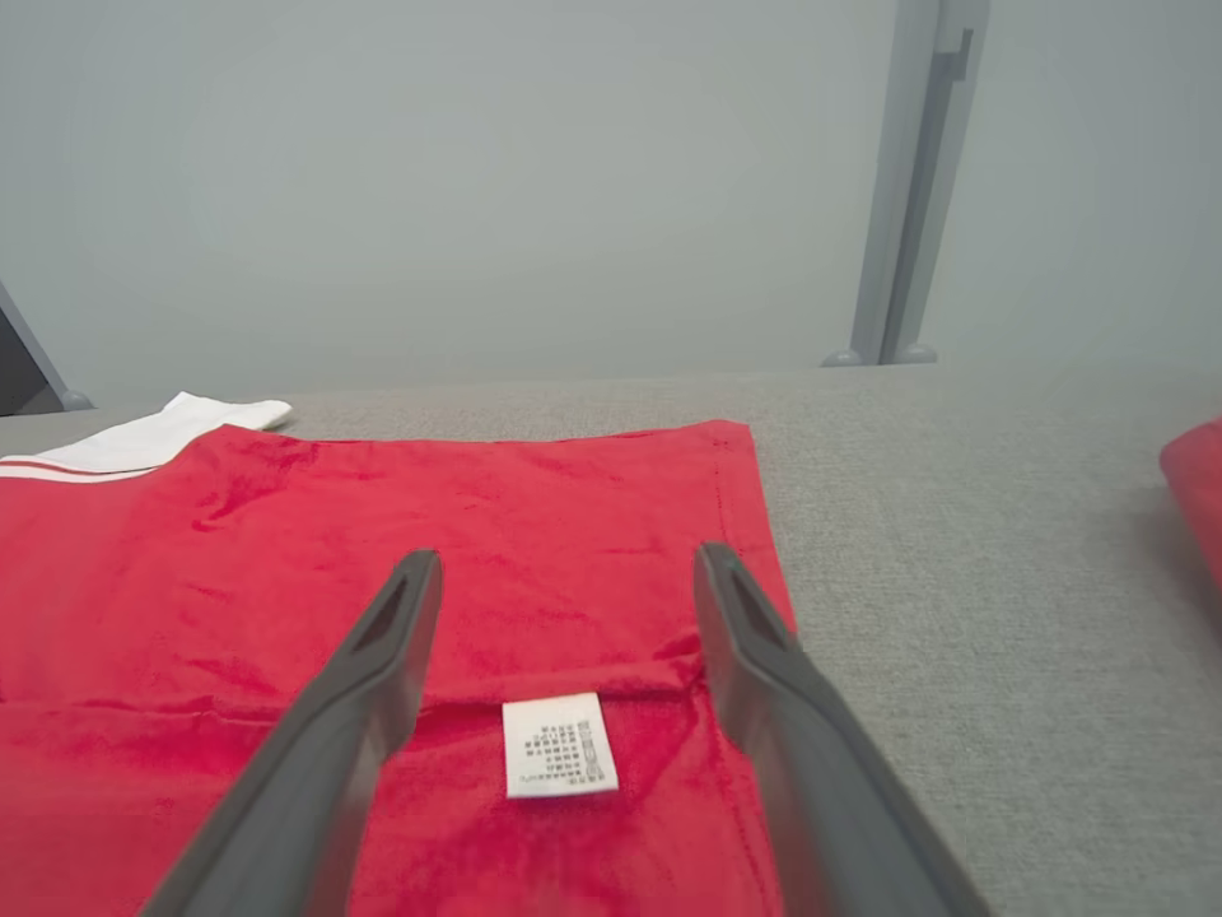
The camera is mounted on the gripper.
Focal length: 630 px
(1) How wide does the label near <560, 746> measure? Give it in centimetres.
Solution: Around 2.7 cm
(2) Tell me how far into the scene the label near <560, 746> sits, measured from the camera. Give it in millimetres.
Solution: Around 164 mm
